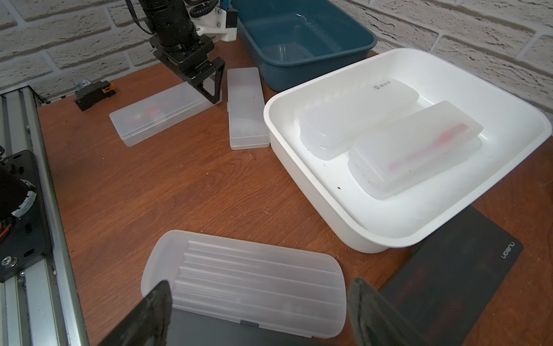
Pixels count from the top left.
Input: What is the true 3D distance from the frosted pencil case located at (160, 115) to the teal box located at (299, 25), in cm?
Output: 49
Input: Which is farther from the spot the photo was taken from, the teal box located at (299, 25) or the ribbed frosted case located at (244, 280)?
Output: teal box
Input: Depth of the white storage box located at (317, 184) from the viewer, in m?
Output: 0.25
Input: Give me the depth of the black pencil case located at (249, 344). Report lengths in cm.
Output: 20
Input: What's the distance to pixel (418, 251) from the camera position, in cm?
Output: 26
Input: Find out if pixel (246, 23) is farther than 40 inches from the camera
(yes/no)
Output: No.
